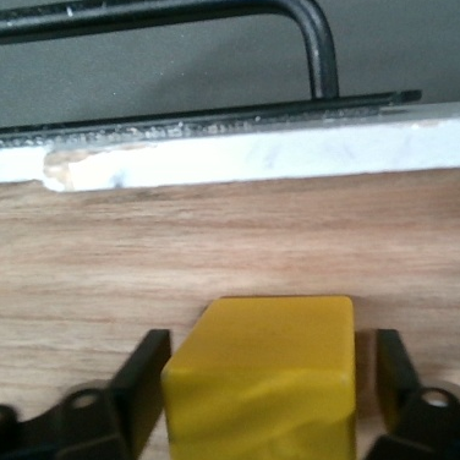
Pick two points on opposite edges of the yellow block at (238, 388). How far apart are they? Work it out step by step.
True size ≈ 4.9 cm
Opposite edges: (163, 390), (355, 387)
Size in pixels = √((355 - 163)² + (390 - 387)²) = 192 px
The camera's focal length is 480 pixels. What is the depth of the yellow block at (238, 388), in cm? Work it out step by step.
Depth = focal length · true size / size in pixels = 480 · 4.9 / 192 = 12.2 cm
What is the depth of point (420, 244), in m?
0.153
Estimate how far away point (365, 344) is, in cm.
16.1
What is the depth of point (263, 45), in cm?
25.6
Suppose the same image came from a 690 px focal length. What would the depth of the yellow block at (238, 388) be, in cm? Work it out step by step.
Depth = focal length · true size / size in pixels = 690 · 4.9 / 192 = 17.6 cm
